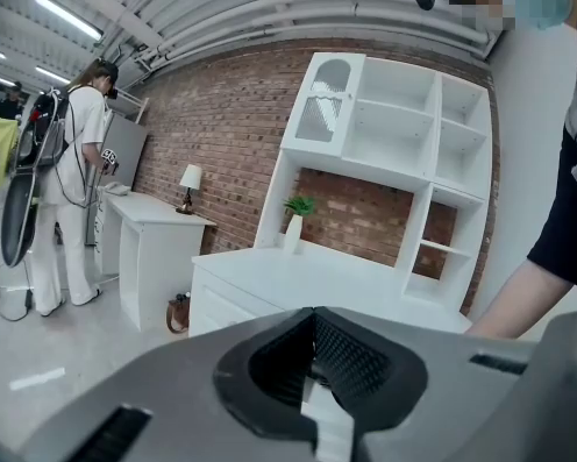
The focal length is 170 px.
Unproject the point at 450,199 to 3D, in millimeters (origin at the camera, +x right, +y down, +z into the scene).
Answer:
(775, -146, 631)

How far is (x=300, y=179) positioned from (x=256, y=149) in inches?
17.79

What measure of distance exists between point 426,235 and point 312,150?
31.79 inches

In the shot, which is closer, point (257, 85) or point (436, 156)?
point (436, 156)

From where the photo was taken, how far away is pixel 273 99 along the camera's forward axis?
3.952 ft

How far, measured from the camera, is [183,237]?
110.8cm

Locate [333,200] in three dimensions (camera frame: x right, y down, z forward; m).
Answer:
(0.272, -0.185, 1.039)

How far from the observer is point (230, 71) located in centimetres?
138.2

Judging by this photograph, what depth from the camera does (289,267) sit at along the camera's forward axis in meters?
0.74

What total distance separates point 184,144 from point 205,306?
1.68 meters

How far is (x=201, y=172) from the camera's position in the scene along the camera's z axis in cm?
136.9

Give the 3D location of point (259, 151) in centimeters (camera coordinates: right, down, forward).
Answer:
(-22.1, -58.6, 124.1)

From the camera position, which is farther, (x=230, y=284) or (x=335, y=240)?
(x=335, y=240)

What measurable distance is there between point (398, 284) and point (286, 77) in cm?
168.0

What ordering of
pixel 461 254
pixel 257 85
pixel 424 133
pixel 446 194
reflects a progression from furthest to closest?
pixel 257 85 → pixel 424 133 → pixel 446 194 → pixel 461 254

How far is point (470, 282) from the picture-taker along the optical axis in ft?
2.40

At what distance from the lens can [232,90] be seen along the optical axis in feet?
4.45

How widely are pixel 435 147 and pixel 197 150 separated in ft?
5.87

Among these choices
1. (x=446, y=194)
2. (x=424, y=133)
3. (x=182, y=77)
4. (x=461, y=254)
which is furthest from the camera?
(x=182, y=77)

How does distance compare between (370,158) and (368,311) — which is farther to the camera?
(370,158)

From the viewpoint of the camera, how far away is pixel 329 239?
1.05 meters

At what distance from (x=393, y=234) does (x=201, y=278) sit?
0.97 m

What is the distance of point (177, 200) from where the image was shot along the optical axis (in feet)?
5.09
